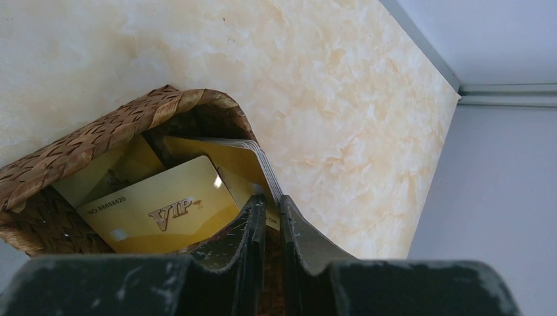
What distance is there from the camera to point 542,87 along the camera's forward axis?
0.402 meters

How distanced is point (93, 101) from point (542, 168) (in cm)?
53.1

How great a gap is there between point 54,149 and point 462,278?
170 millimetres

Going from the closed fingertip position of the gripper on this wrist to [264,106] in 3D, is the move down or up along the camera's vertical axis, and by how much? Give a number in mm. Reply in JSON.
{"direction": "up", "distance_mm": 65}

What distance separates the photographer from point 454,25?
1.106 feet

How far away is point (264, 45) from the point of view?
225 millimetres

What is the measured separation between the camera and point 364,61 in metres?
0.299

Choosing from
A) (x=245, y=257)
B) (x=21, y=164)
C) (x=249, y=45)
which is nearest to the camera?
(x=245, y=257)

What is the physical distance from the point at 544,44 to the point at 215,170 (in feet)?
1.331

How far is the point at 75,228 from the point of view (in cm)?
15.4

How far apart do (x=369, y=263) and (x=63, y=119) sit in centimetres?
18.5

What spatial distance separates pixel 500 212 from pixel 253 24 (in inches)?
17.30

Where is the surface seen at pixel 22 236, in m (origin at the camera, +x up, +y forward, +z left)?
(-0.030, 0.109, 0.100)

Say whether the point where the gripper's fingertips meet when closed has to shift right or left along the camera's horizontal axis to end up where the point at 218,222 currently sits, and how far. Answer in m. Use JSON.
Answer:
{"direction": "left", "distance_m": 0.031}

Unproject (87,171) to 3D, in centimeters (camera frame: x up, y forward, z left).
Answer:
(-0.7, 16.3, 11.1)

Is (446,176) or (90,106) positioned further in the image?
(446,176)

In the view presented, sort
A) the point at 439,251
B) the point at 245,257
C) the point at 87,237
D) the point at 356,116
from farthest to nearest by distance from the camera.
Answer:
the point at 439,251
the point at 356,116
the point at 87,237
the point at 245,257

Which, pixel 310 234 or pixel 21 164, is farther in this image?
pixel 21 164

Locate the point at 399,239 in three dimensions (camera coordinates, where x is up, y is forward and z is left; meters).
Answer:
(-0.119, 0.420, -0.180)

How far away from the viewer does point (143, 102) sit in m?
0.160

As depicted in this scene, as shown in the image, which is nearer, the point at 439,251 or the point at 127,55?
the point at 127,55

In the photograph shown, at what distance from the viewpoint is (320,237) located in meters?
0.088

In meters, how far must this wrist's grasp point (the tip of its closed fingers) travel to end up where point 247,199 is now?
0.013

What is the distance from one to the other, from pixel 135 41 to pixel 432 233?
50.1 cm

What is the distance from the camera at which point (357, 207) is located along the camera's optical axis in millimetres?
341

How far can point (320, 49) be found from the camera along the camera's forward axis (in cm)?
26.0

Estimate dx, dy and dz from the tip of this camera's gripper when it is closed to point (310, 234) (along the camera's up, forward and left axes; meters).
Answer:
(-0.003, -0.058, -0.014)
